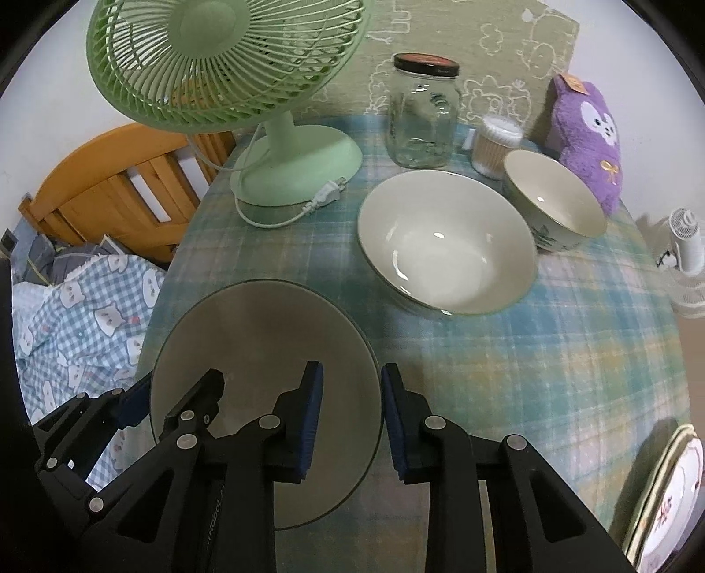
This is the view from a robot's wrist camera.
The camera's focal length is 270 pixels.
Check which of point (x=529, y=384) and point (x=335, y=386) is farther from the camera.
point (x=529, y=384)
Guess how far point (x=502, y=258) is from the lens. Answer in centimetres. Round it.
18
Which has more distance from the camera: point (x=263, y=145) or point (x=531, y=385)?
point (x=263, y=145)
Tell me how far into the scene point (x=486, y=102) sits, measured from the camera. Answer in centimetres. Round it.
30
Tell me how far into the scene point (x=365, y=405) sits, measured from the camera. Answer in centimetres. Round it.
11
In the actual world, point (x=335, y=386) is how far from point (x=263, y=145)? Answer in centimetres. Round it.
33
